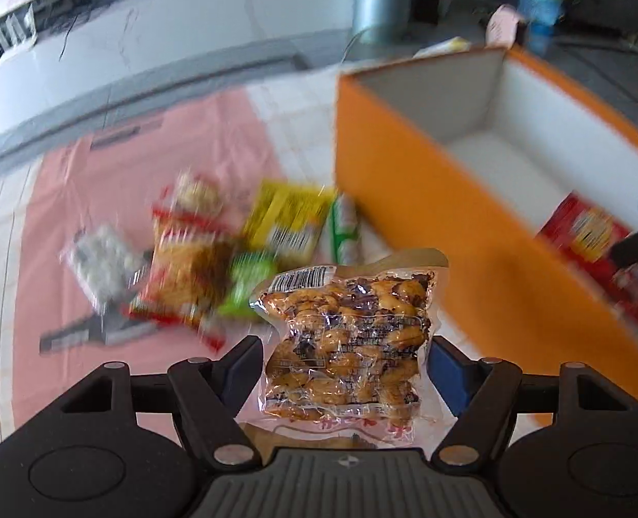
The camera sees the orange box at x=398, y=198 at a depth of 257 millimeters.
From where the picture was taken, the red-orange bag at x=187, y=264 is about 237 millimeters away.
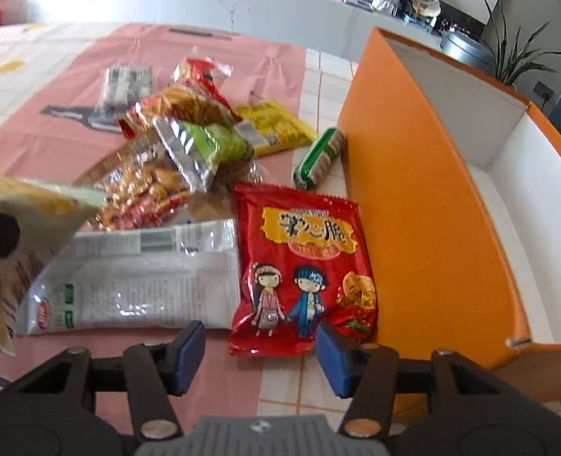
The camera sees the white packet at x=138, y=286 at a depth of 171 millimeters.
From where the picture was taken, the open orange box at x=419, y=222 is about 164 millimeters away.
